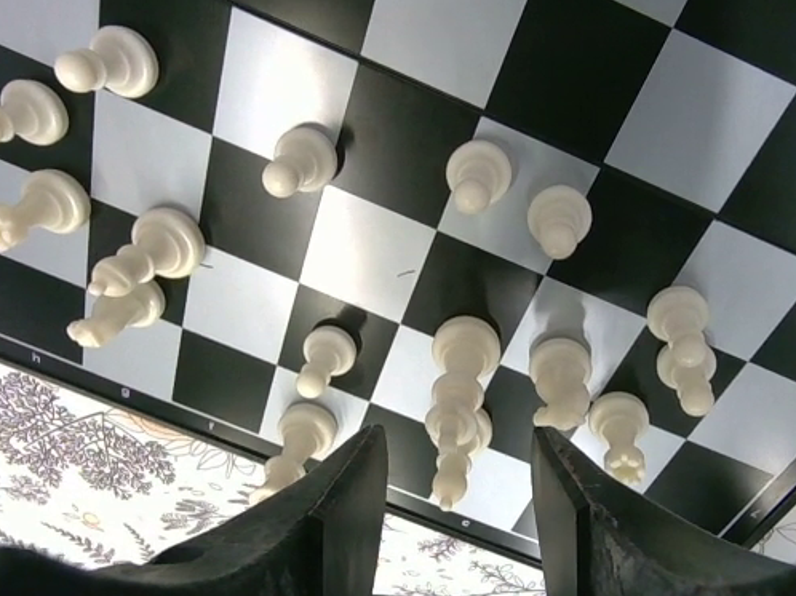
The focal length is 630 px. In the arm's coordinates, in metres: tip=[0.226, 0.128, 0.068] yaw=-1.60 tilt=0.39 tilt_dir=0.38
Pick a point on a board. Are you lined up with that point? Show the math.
Board: at (752, 174)
Going straight down, the gripper lands at: (460, 426)
Error right in the picture ≈ 0.065 m
Error up in the picture ≈ 0.057 m
Picture right, in the arm's axes = (cos(yaw), sin(yaw)) = (cos(-1.60), sin(-1.60)) = (-0.029, -1.000)
Picture up, in the arm's axes = (-sin(yaw), cos(yaw)) = (1.000, -0.029)
Move = error right × picture right + error up × picture up = 0.065 × (-0.029, -1.000) + 0.057 × (1.000, -0.029) = (0.055, -0.067) m
New position = tip + move = (0.226, 0.128) + (0.055, -0.067) = (0.281, 0.061) m
Length of the move = √(0.055² + (-0.067)²) = 0.087 m
Lined up (within 0.02 m)? 0.087 ≥ 0.02, so no
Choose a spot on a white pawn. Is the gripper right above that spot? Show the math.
White pawn: at (31, 114)
Going straight down, the gripper lands at: (460, 426)
Error right in the picture ≈ -0.113 m
Error up in the picture ≈ 0.070 m
Picture right, in the arm's axes = (cos(yaw), sin(yaw)) = (cos(-1.60), sin(-1.60)) = (-0.029, -1.000)
Picture up, in the arm's axes = (-sin(yaw), cos(yaw)) = (1.000, -0.029)
Move = error right × picture right + error up × picture up = -0.113 × (-0.029, -1.000) + 0.070 × (1.000, -0.029) = (0.073, 0.111) m
New position = tip + move = (0.226, 0.128) + (0.073, 0.111) = (0.299, 0.239) m
Length of the move = √(0.073² + 0.111²) = 0.133 m
Lined up (within 0.02 m)? 0.133 ≥ 0.02, so no
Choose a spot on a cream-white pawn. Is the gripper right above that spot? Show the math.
Cream-white pawn: at (165, 246)
Going straight down, the gripper lands at: (460, 426)
Error right in the picture ≈ -0.083 m
Error up in the picture ≈ 0.037 m
Picture right, in the arm's axes = (cos(yaw), sin(yaw)) = (cos(-1.60), sin(-1.60)) = (-0.029, -1.000)
Picture up, in the arm's axes = (-sin(yaw), cos(yaw)) = (1.000, -0.029)
Move = error right × picture right + error up × picture up = -0.083 × (-0.029, -1.000) + 0.037 × (1.000, -0.029) = (0.039, 0.082) m
New position = tip + move = (0.226, 0.128) + (0.039, 0.082) = (0.265, 0.210) m
Length of the move = √(0.039² + 0.082²) = 0.091 m
Lined up (within 0.02 m)? 0.091 ≥ 0.02, so no
